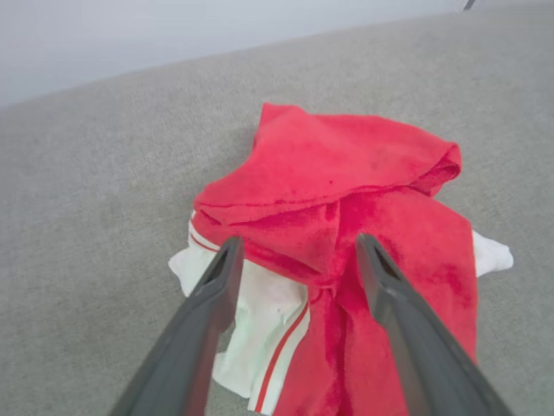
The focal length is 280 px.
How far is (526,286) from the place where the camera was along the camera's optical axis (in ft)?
0.669

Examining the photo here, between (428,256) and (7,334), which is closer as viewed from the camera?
(428,256)

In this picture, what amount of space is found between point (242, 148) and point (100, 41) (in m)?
0.289

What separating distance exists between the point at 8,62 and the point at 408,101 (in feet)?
1.551

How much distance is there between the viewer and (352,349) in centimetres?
14.0

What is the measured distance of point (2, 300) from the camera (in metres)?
0.198

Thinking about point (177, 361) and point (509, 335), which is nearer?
point (177, 361)

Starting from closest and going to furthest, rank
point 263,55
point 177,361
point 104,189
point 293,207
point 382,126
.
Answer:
point 177,361 < point 293,207 < point 382,126 < point 104,189 < point 263,55

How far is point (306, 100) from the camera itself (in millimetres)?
263

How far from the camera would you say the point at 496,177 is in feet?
0.760

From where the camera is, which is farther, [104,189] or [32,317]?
[104,189]

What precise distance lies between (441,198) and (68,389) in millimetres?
290

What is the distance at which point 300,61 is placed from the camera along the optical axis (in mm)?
289

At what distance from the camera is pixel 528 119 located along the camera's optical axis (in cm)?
25.9

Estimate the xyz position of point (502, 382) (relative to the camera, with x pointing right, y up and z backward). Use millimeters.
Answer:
(161, -126, -185)

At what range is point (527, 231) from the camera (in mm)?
217

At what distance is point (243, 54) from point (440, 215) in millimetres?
256

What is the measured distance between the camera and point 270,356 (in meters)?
0.159

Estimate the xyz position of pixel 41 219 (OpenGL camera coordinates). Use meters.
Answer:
(-0.176, -0.008, -0.222)

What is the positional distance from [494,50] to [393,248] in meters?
0.339

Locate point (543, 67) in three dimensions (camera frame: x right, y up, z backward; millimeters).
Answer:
(320, 170, -296)

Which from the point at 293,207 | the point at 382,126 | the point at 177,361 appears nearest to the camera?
the point at 177,361

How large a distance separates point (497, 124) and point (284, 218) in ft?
0.855
